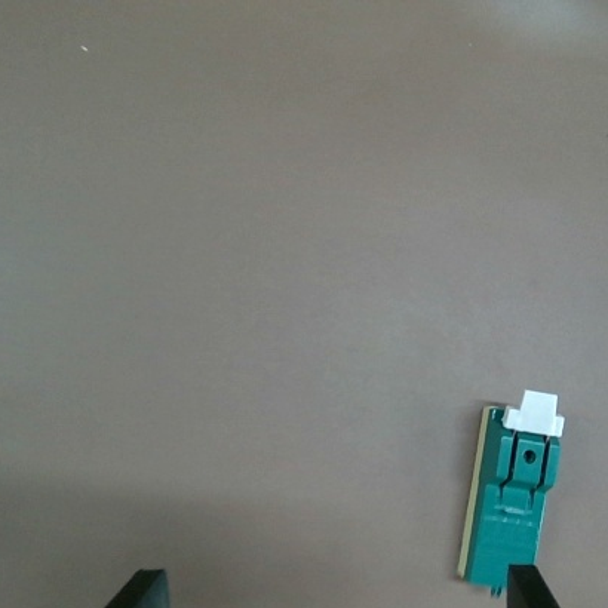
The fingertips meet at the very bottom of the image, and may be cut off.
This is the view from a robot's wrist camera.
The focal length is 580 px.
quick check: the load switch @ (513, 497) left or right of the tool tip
right
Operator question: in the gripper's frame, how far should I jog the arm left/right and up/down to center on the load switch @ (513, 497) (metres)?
right: 0.099 m; down: 0.045 m
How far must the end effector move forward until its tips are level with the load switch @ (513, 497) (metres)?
approx. 0.208 m
